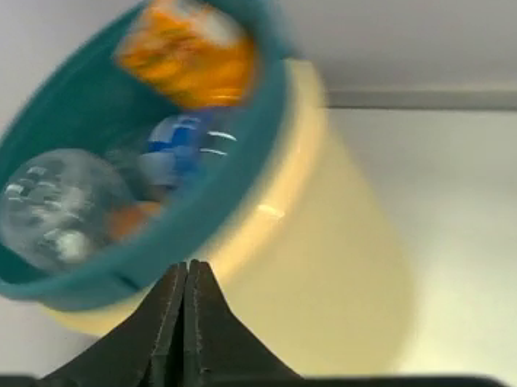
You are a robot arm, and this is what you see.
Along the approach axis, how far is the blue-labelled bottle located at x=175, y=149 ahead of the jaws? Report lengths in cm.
19.3
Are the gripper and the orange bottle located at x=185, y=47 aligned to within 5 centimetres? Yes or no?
no
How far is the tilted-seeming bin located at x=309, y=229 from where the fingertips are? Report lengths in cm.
20.2
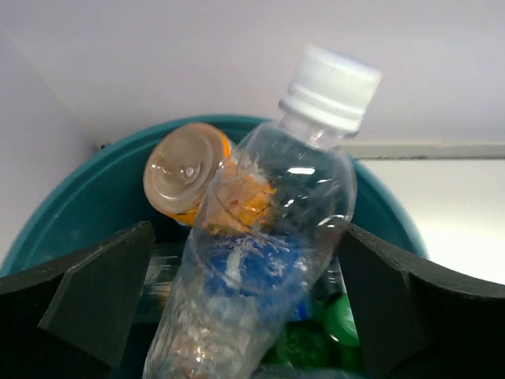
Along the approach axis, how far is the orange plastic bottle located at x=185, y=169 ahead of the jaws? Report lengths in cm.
5.9
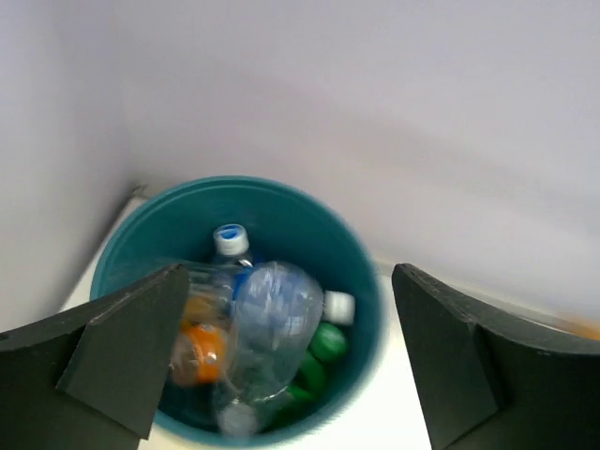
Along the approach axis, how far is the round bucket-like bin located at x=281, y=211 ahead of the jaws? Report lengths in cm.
18.5
